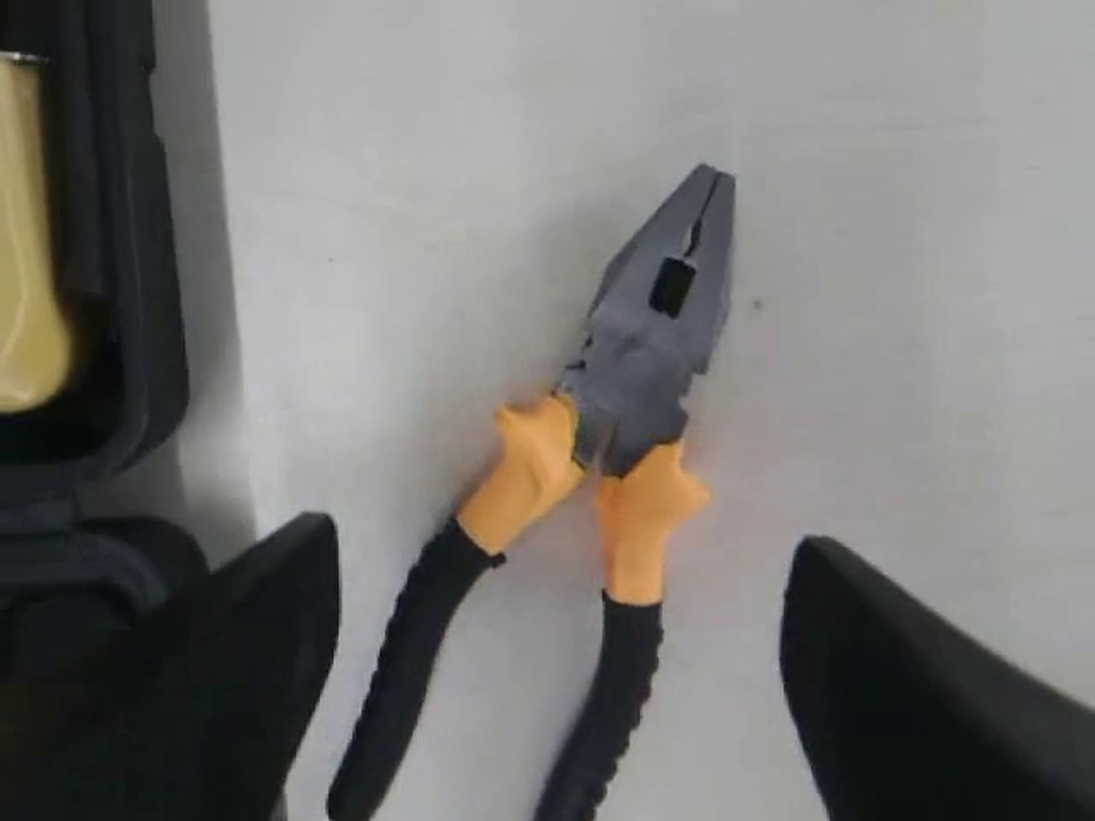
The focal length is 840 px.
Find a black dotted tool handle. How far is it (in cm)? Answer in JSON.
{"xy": [599, 739], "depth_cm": 17.5}
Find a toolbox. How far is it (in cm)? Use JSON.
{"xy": [77, 60], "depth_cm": 14.6}
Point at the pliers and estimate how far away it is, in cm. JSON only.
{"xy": [613, 418], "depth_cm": 16.7}
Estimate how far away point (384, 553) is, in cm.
18.1
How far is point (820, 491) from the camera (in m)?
0.184
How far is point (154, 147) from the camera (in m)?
0.160
